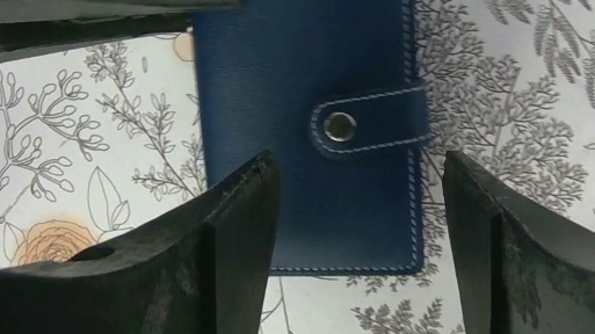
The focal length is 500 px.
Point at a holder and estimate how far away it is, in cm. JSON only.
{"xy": [356, 165], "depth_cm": 16.7}
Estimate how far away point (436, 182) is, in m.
0.185
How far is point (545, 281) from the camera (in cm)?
6.6
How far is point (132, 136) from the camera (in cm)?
19.2
